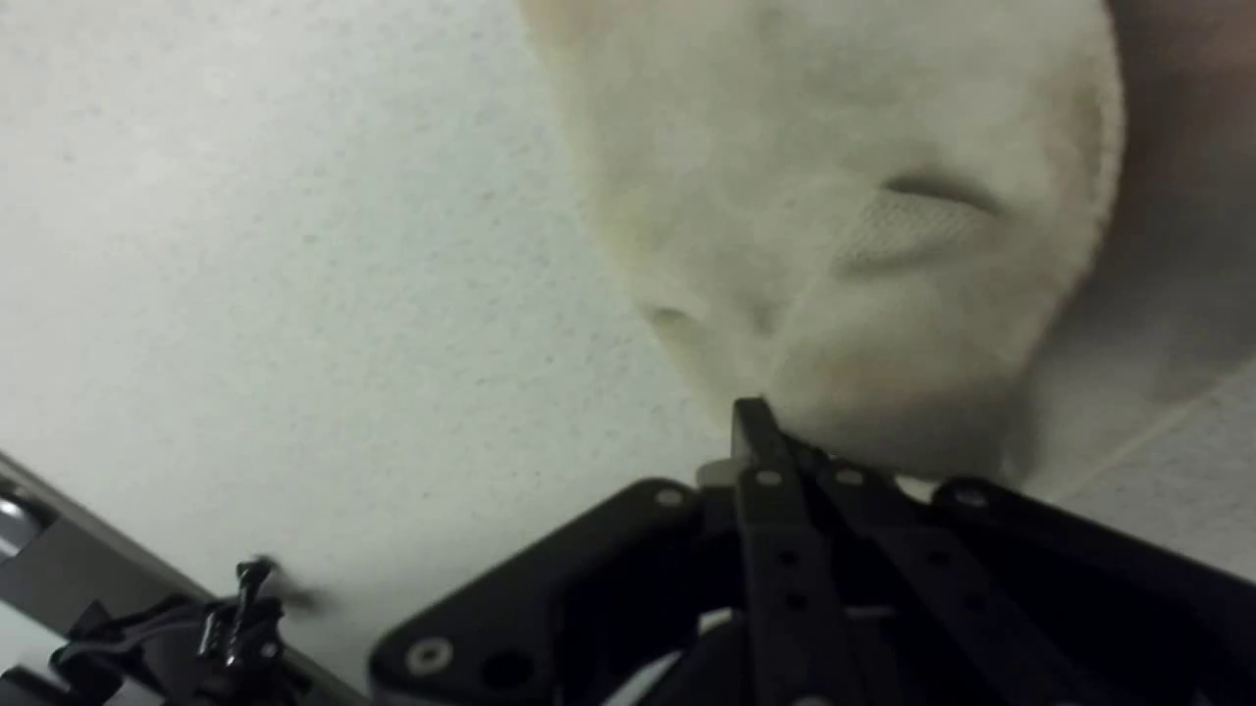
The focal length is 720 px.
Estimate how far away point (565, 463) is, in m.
0.291
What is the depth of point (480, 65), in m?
0.187
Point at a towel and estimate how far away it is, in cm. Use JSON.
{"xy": [848, 153], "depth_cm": 17.2}
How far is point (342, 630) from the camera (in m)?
0.489
